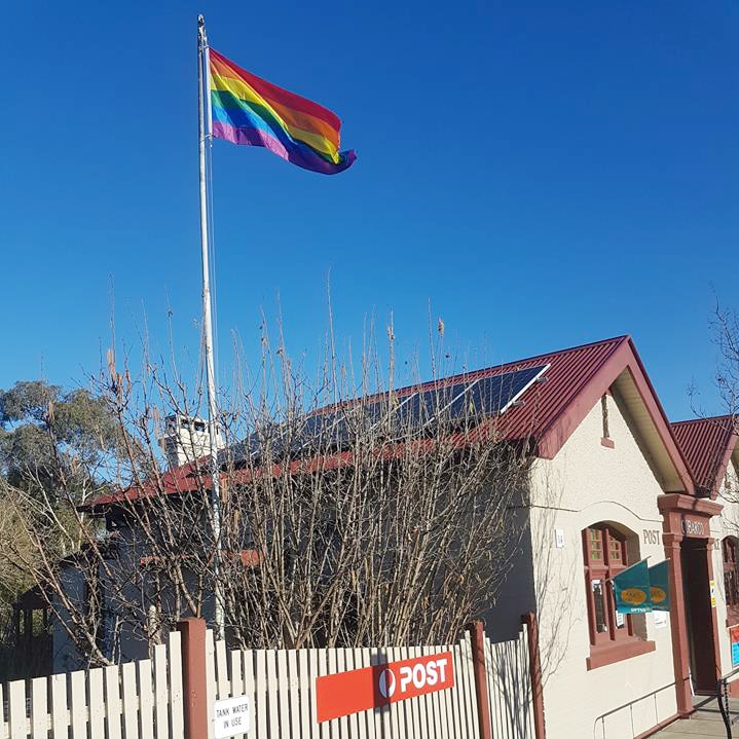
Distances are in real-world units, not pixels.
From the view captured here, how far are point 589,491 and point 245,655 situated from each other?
8.02m

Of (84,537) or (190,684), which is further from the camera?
(84,537)

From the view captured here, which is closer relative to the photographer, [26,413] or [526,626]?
[526,626]

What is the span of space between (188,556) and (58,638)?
7863mm

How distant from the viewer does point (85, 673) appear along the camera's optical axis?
531cm

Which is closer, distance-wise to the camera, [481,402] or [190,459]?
[190,459]

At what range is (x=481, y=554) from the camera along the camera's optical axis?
10273mm

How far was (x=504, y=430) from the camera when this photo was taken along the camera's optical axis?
38.2ft

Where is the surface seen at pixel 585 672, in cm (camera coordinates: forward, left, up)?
(1207, -296, -415)

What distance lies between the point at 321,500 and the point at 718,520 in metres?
13.1

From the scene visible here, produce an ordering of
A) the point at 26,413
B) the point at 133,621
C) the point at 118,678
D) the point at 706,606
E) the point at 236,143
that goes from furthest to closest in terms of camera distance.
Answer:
1. the point at 26,413
2. the point at 706,606
3. the point at 236,143
4. the point at 133,621
5. the point at 118,678

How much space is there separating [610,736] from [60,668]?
9203mm

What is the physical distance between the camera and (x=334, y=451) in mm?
10266

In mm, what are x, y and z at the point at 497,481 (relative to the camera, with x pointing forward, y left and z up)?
(11156, -1627, -1419)

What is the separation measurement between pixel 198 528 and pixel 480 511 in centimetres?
424

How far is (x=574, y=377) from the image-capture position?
1355cm

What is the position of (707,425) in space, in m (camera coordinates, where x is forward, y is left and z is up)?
(20.61, -7.91, -1.30)

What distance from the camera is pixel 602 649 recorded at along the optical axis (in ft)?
42.2

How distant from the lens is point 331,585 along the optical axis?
27.7 ft

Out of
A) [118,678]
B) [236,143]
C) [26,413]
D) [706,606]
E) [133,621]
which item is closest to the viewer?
[118,678]

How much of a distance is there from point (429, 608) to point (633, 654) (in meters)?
5.23

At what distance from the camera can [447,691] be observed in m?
8.61

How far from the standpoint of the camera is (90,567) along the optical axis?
8.48 metres
